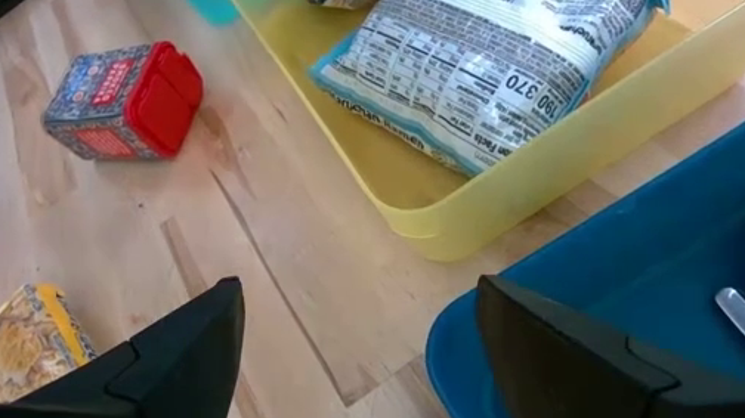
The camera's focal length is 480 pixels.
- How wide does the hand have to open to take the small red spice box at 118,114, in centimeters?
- It measures about 9.6 cm.
